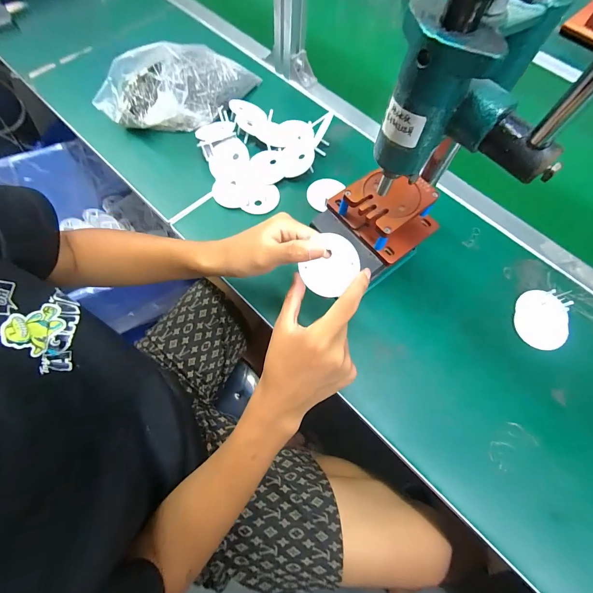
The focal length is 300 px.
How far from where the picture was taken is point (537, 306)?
0.392 m

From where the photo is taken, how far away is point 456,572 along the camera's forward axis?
60.5cm

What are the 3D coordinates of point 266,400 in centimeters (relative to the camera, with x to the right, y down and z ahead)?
(-2.9, 9.9, 28.7)

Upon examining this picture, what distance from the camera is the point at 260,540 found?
0.415m

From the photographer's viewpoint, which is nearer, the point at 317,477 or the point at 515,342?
the point at 515,342

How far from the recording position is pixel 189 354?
1.687ft

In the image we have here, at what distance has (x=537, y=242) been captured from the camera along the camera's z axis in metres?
0.442

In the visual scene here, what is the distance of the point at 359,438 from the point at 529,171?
21.13 inches

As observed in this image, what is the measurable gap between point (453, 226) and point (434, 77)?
0.981 ft

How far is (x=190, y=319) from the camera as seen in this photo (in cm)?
52.2

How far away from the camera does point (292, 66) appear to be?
54.7 centimetres

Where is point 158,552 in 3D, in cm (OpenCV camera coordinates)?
(-13.0, 24.0, 28.2)

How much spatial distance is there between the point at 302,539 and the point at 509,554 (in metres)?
0.249

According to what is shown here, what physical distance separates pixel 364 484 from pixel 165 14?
1002 mm

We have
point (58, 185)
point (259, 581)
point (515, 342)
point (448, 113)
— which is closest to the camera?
point (448, 113)

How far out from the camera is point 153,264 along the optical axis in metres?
0.350

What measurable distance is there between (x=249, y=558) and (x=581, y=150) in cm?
82.7

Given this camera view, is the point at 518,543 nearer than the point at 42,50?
Yes

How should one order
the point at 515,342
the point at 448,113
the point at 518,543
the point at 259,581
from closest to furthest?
the point at 448,113 → the point at 518,543 → the point at 515,342 → the point at 259,581

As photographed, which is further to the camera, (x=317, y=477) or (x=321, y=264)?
(x=317, y=477)

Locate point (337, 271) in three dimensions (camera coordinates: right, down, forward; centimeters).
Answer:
(4.1, -2.5, 30.0)

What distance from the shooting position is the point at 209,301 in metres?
0.530

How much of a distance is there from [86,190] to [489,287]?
921 millimetres
